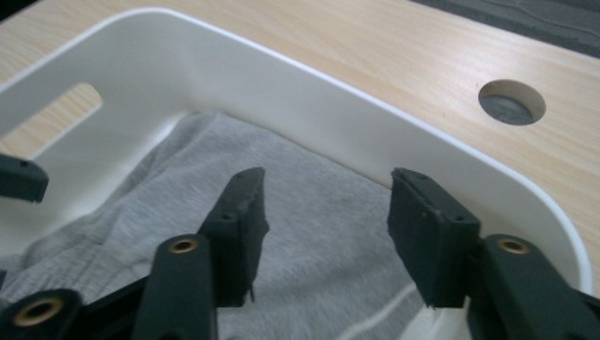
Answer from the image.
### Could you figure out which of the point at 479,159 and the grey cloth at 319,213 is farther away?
the grey cloth at 319,213

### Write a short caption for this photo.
Gripper above a cloth-filled white tub

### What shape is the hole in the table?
Round

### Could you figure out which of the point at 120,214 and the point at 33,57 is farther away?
the point at 33,57

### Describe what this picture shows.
Black gripper fingers reach over a white container with grey fabric inside, resting on a light wood surface.

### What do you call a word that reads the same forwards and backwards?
It is called a palindrome.

